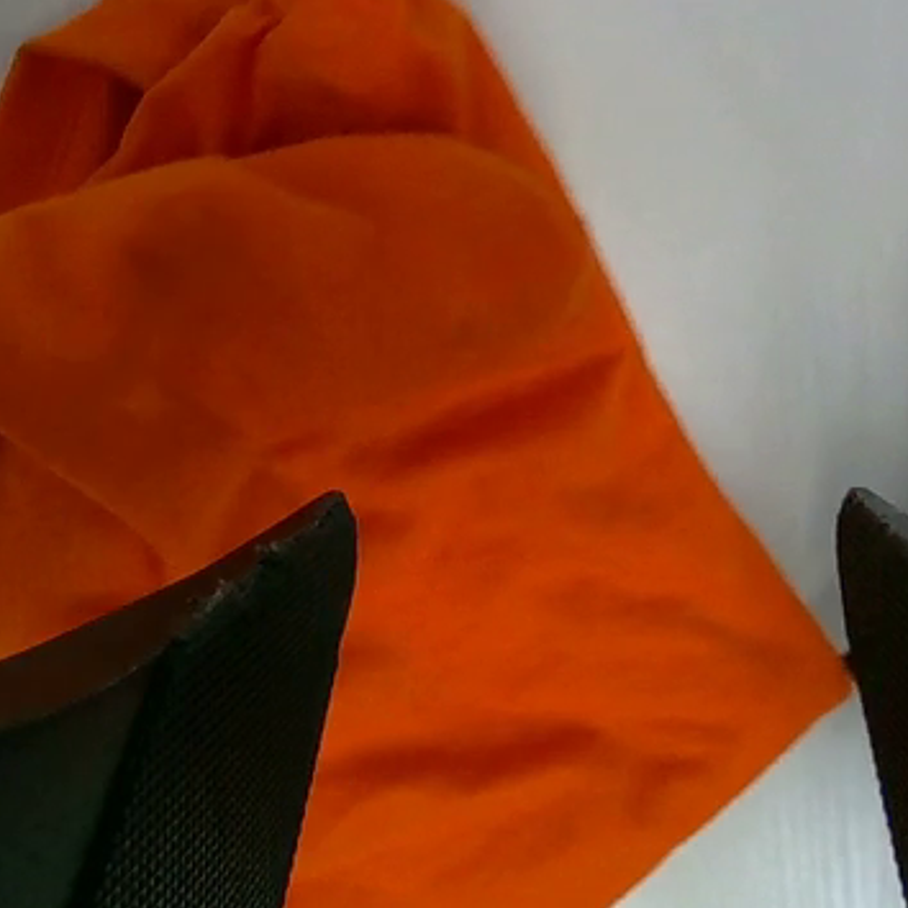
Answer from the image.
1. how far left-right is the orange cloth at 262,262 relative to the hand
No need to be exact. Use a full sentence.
With respect to the gripper tips, the lateral displacement of the orange cloth at 262,262 is 6 centimeters to the left.
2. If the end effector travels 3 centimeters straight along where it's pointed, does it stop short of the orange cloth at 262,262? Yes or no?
Yes.
